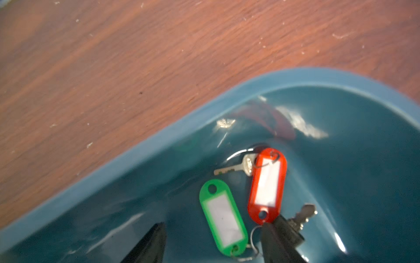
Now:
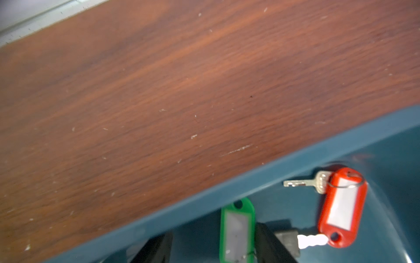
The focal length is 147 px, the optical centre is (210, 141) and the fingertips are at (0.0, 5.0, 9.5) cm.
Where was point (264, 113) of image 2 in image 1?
[155, 106]
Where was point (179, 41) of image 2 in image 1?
[60, 51]
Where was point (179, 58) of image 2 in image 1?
[63, 68]
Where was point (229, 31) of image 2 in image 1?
[109, 33]
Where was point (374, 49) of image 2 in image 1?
[247, 26]
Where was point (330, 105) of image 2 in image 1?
[216, 86]
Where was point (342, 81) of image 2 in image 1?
[223, 61]
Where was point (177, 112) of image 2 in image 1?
[69, 123]
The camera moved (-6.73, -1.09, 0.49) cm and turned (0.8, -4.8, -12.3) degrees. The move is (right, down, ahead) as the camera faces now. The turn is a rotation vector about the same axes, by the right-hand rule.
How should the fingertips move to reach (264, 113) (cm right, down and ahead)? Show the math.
In image 1: (155, 106)
Lens distortion: small
Without the rotation = (155, 106) rotated by (-0.8, 4.8, 12.3) degrees = (177, 100)
Disparity in x = 177 - 264 = -87 px
Pixels from centre = 177 - 210 = -33 px
Depth = (focal length × move right - pixels from centre × move ahead) / disparity = (147 × (-6.73) - (-33) × 0.49) / (-87) = (-989.31 - (-16.17)) / (-87) = -973.14 / (-87) = 11.2 cm
Right of the camera = (x - centre x) × depth / focal length = (264 - 210) × 11.2 / 147 = 4.1 cm
Down from the camera = (y - centre y) × depth / focal length = (113 - 141) × 11.2 / 147 = -2.1 cm
From the fingertips = (right, down, depth) - fingertips = (4.1, -2.1, 11.2) - (0.0, 5.0, 9.5) = (4.1, -7.1, 1.7) cm
If I closed now, would that point be between the fingertips? no
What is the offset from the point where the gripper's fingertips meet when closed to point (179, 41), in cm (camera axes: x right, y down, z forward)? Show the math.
In image 1: (60, 51)
Lens distortion: small
Without the rotation = (60, 51) rotated by (-0.8, 4.8, 12.3) degrees = (104, 34)
Disparity in x = 104 - 179 = -75 px
Pixels from centre = 104 - 210 = -106 px
Depth = (focal length × move right - pixels from centre × move ahead) / disparity = (147 × (-6.73) - (-106) × 0.49) / (-75) = (-989.31 - (-51.94)) / (-75) = -937.37 / (-75) = 12.5 cm
Right of the camera ≈ -2.6 cm
Down from the camera ≈ -8.0 cm
From the fingertips = (right, down, depth) - fingertips = (-2.6, -8.0, 12.5) - (0.0, 5.0, 9.5) = (-2.6, -13.0, 3.0) cm
If I closed now, would that point be between the fingertips? no
